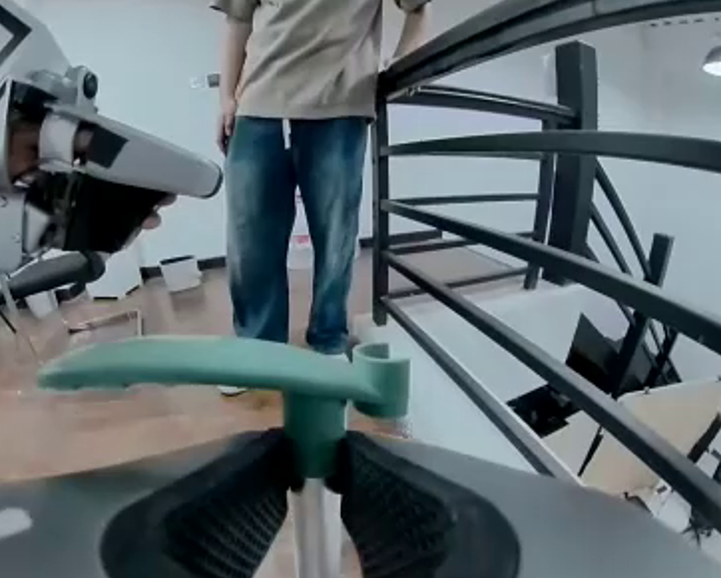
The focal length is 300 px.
Looking through the camera, pixel [315, 485] is about 0.101 m away.
Along the depth axis, pixel [423, 234] lies beyond pixel [494, 38] by 2.248 m.
As the crow flies, pixel [210, 439] to pixel [423, 234] is 2.322 m.
From the viewpoint of this photo, pixel [228, 301] is 1.667 m away.
Pixel [387, 272] has a depth from the camera of 1.072 m.
From where the picture was taken, pixel [210, 439] is about 0.773 m away.
In this image, the depth of pixel [449, 297] is roughly 0.710 m.
